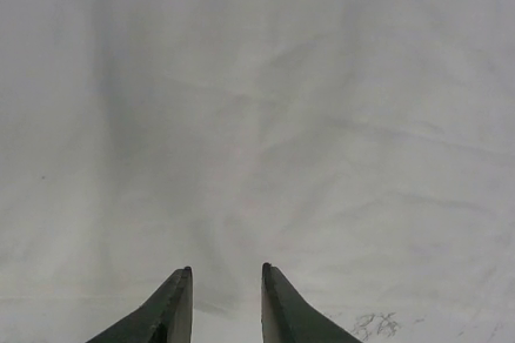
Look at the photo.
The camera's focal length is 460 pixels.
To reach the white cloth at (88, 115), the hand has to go left.
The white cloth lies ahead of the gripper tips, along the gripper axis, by 6 cm.
